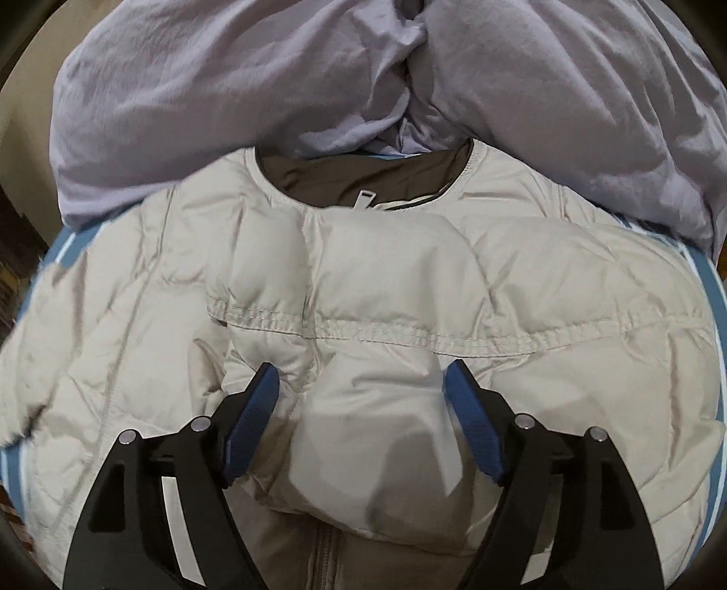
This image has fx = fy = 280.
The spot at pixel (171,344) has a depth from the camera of 132 millimeters.
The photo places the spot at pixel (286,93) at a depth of 193 millimeters.
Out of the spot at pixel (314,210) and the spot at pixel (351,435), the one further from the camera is the spot at pixel (314,210).
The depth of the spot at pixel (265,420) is 93 millimeters.
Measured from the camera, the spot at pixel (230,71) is 166 millimeters away.
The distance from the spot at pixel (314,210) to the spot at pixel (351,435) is 128 millimeters.
